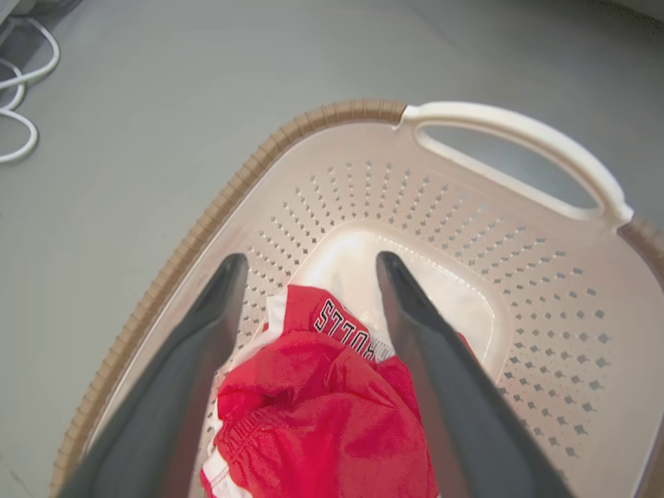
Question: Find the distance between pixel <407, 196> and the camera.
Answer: 9.5 in

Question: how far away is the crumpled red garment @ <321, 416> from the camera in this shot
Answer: 8.6 in

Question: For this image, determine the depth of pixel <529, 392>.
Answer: 9.0 in

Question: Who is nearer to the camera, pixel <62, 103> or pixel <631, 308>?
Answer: pixel <631, 308>

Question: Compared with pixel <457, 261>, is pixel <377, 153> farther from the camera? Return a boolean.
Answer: false

